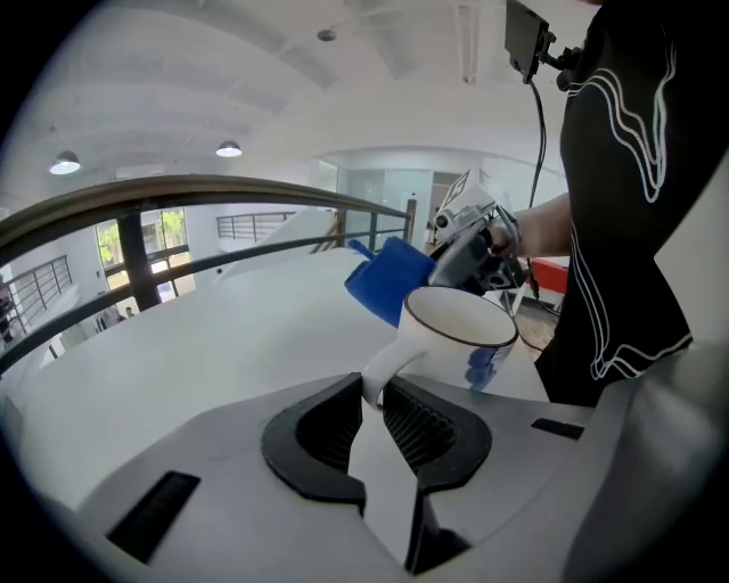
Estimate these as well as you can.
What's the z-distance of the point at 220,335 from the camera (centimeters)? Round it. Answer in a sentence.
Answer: The point at 220,335 is at a depth of 20 centimeters.
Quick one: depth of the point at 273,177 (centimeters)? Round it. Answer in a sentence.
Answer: Seen from the camera, the point at 273,177 lies at a depth of 366 centimeters.
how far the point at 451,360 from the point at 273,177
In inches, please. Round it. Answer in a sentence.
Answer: A straight line from the point at 451,360 to the point at 273,177 would be 208 inches long.
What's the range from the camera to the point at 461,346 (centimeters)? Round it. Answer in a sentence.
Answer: From where the picture was taken, the point at 461,346 is about 9 centimeters away.
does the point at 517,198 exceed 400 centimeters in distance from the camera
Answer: No.
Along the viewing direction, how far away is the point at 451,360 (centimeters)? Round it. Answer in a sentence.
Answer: From where the picture was taken, the point at 451,360 is about 9 centimeters away.
